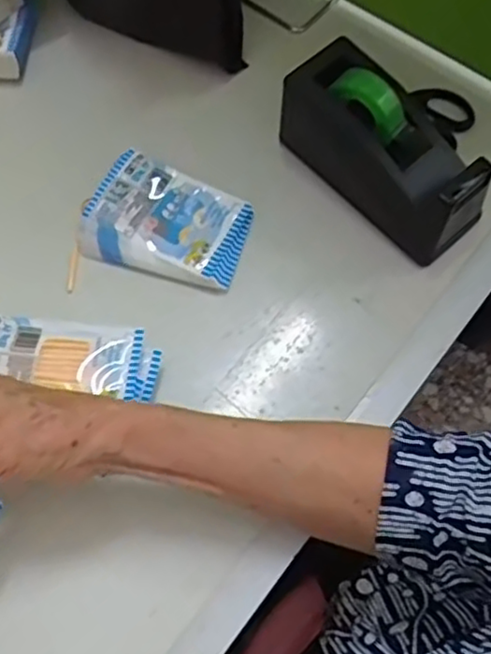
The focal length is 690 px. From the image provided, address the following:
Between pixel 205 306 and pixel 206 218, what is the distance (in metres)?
0.065

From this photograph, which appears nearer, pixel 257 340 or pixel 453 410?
pixel 257 340

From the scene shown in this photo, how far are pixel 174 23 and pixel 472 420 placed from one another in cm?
81.5

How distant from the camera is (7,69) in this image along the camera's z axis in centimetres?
53.6

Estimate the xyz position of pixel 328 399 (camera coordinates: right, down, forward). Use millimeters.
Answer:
(54, 47, 449)

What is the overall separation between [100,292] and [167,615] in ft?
0.694

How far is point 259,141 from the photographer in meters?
0.530

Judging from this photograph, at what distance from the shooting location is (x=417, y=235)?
1.525 feet

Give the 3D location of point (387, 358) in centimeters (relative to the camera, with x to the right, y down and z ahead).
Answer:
(9.5, 2.1, 46.2)

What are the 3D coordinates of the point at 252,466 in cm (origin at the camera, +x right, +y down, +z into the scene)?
(0.3, 7.2, 35.9)

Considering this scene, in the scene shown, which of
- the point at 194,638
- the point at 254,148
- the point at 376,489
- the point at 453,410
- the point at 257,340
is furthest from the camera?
the point at 453,410

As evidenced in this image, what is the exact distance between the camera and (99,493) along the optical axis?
0.421m

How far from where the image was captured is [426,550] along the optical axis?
0.359 m

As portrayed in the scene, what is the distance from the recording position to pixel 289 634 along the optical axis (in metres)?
0.636

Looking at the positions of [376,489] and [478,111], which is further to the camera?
[478,111]

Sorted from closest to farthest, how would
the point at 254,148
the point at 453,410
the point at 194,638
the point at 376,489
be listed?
the point at 376,489, the point at 194,638, the point at 254,148, the point at 453,410

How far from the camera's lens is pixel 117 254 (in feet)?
1.580

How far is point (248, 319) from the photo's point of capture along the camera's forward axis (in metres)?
0.473

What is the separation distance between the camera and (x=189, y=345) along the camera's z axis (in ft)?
1.531

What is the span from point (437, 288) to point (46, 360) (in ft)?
0.883

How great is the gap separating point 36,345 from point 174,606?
17.6 centimetres

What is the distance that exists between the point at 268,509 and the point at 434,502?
3.40 inches

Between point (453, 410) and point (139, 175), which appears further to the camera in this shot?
point (453, 410)
